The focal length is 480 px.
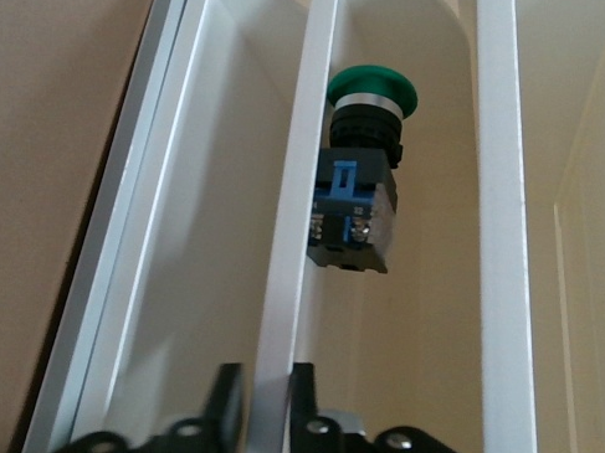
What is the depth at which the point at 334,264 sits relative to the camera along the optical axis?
192mm

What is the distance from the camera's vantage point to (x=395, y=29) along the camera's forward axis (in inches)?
9.57

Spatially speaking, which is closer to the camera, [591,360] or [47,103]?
[47,103]

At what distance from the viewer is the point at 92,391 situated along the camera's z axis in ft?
0.534

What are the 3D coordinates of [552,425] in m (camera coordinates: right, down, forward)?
(0.198, 0.158, 0.386)

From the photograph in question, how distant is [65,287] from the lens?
0.590 ft

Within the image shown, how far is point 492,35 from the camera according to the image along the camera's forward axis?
154mm

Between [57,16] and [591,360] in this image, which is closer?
[57,16]

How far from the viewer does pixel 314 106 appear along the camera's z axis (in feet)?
0.587

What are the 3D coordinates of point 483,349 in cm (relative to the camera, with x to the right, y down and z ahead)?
(4.6, 3.1, 12.4)

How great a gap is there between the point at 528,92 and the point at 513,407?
225 millimetres

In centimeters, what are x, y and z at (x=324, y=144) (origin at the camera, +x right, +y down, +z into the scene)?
(0.9, -3.3, 19.2)

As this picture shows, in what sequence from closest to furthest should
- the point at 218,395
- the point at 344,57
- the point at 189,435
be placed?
1. the point at 189,435
2. the point at 218,395
3. the point at 344,57

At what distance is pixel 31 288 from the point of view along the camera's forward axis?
0.546 ft

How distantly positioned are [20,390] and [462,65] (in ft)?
0.846

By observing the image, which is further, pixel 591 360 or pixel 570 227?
pixel 570 227

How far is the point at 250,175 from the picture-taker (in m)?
0.257

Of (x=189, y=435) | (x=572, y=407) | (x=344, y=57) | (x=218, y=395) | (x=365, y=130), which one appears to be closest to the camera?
(x=189, y=435)

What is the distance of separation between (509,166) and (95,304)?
14.3 cm

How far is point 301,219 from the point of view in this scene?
0.163 metres

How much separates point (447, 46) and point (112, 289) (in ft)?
0.671

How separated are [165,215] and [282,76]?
132mm

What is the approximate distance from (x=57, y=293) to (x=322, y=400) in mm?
166
